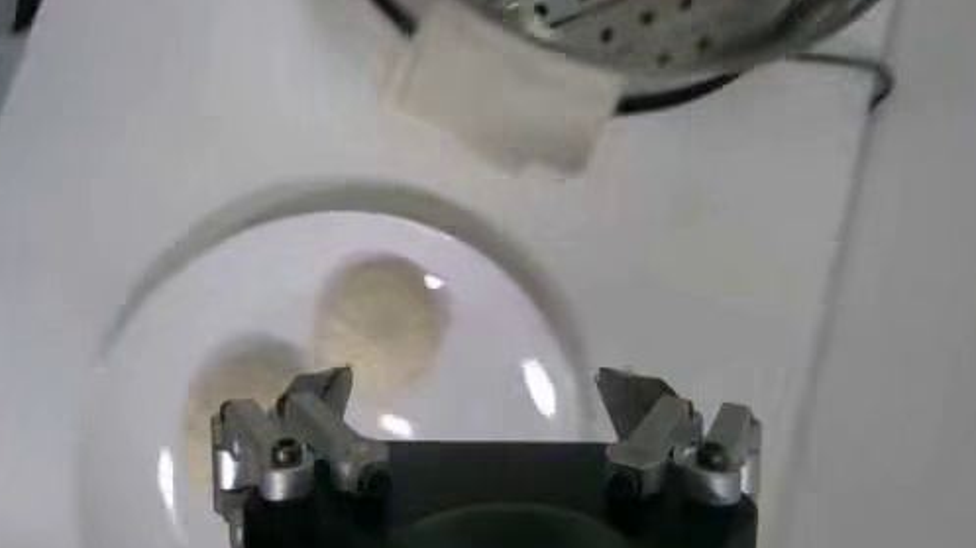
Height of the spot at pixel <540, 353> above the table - 2.4 centimetres
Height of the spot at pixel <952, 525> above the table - 12.0 centimetres
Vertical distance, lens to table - 43.7 centimetres
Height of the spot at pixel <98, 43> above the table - 0.0 centimetres
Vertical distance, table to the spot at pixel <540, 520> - 32.8 centimetres
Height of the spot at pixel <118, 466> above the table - 1.8 centimetres
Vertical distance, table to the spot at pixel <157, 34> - 0.0 centimetres
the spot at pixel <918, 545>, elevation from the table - 10.3 centimetres
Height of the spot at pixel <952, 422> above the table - 10.8 centimetres
